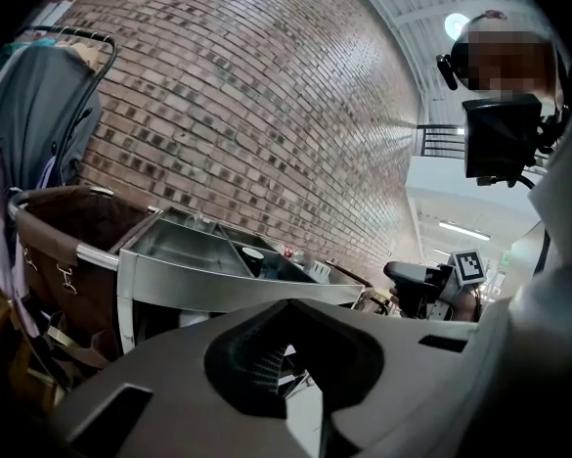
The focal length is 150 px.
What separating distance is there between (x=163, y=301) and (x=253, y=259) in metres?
0.254

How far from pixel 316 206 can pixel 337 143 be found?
0.491 m

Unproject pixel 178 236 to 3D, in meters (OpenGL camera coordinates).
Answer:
(-0.296, -0.022, -0.356)

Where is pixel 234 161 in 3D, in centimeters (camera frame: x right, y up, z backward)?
(-24.2, 31.1, -63.0)

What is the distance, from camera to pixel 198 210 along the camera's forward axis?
607 mm

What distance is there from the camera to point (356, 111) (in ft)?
3.109

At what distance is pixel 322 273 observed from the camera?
1.827 feet

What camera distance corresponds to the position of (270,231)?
84.6 centimetres

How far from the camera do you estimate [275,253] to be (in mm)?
549

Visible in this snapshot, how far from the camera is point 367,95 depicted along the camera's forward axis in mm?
970

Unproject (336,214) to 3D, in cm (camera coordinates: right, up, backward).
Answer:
(40.8, 11.4, -114.0)

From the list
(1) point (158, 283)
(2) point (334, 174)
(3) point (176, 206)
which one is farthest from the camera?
(2) point (334, 174)

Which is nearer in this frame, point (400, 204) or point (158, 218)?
point (158, 218)

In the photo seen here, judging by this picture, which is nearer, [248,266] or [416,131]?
[248,266]

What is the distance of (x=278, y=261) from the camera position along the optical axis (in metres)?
0.543

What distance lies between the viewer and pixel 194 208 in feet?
1.956

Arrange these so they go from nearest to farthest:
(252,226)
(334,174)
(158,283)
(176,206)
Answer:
(158,283)
(176,206)
(252,226)
(334,174)

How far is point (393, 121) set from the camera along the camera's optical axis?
1316 mm

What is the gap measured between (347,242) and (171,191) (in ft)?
4.552

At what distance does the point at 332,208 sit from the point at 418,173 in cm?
210.4

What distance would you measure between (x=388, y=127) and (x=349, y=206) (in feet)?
3.817

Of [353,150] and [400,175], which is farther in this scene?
[400,175]

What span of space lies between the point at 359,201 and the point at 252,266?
4.026 feet
